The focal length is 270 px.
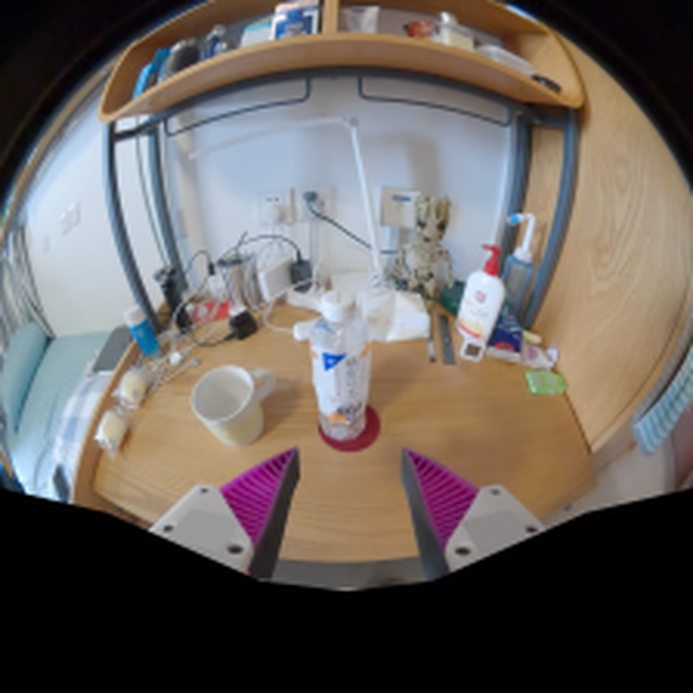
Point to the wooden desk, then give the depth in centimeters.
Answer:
(465, 434), 34.5 centimeters

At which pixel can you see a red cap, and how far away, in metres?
(493, 264), 0.387 metres

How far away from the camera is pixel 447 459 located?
0.320 m

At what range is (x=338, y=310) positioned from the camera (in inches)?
9.25

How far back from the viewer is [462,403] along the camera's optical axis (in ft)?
1.264

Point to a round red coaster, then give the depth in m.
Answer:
(354, 443), 0.343 m

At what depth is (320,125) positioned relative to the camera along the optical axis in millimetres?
410

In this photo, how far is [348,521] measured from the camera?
0.266 metres

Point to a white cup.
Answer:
(227, 400)

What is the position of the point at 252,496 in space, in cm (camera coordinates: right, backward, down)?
(-3.9, -9.2, 6.2)

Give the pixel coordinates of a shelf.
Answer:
(341, 54)

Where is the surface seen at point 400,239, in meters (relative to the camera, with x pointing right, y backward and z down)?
(0.121, -0.582, -0.242)

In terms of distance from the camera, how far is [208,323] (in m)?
0.547

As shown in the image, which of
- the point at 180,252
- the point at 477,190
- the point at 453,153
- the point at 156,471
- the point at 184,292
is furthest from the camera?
the point at 184,292

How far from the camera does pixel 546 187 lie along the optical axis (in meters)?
0.361

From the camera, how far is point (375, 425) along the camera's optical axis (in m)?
0.363

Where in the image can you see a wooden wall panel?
(620, 249)

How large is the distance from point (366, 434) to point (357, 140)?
19.13 inches

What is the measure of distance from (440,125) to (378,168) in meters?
0.180

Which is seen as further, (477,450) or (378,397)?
(378,397)

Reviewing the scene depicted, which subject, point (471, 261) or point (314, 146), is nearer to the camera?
point (314, 146)

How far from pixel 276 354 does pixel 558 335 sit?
1.784 feet

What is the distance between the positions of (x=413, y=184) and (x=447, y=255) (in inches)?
7.33
